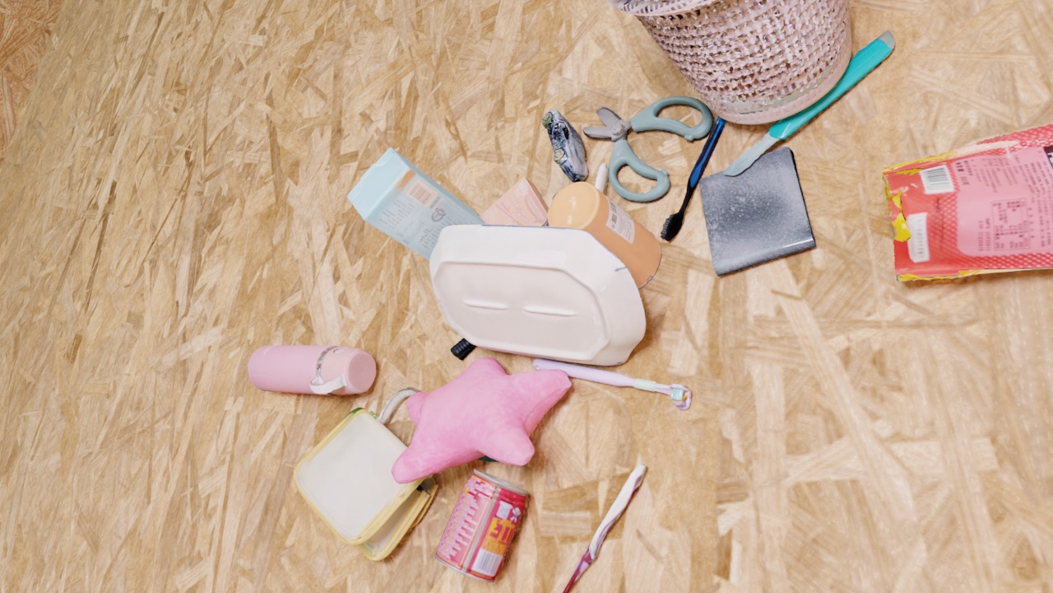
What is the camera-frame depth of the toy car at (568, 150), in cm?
90.7
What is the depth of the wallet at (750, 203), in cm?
74.7
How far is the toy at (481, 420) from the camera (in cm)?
79.6
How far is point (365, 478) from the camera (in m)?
0.846
